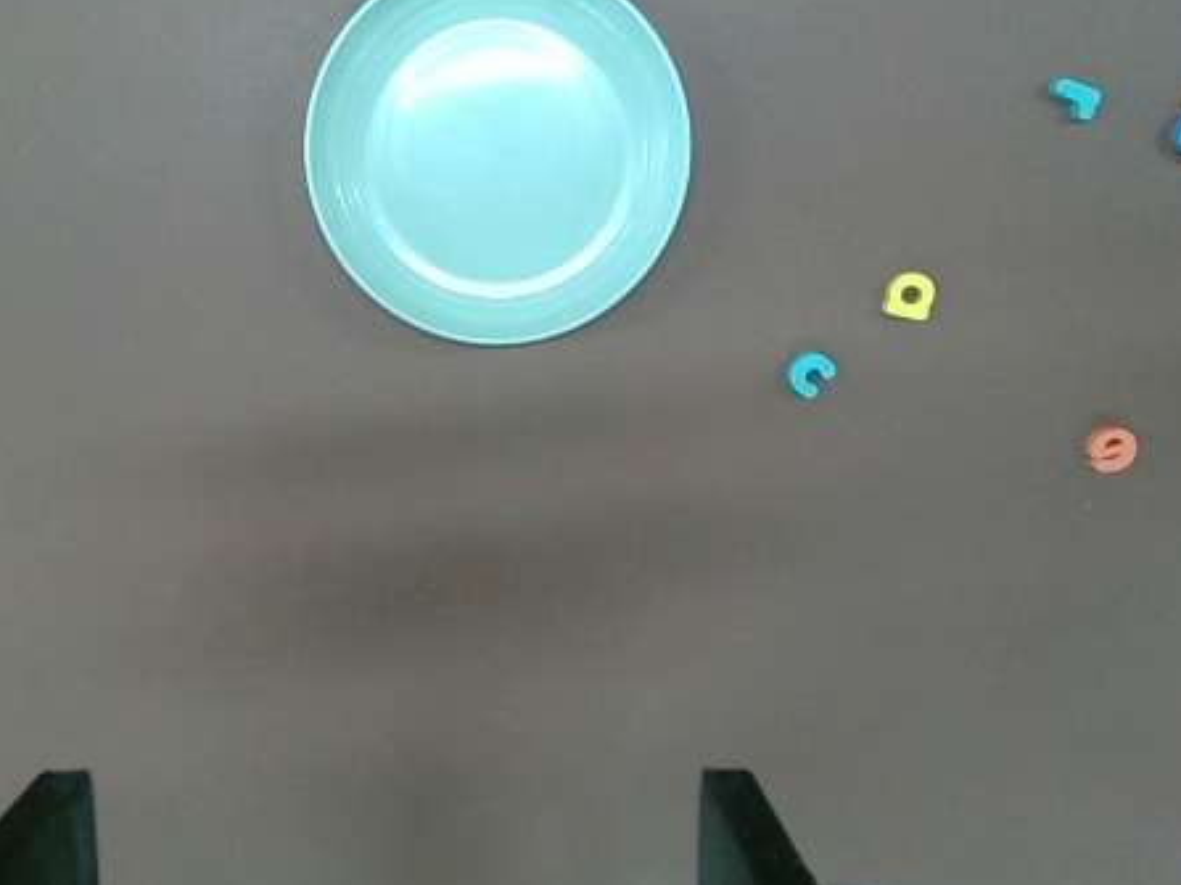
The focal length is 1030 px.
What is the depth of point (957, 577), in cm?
60.1
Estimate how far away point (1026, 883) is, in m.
0.65
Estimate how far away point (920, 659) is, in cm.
61.2
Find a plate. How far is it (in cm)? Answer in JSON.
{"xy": [500, 128], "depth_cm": 53.7}
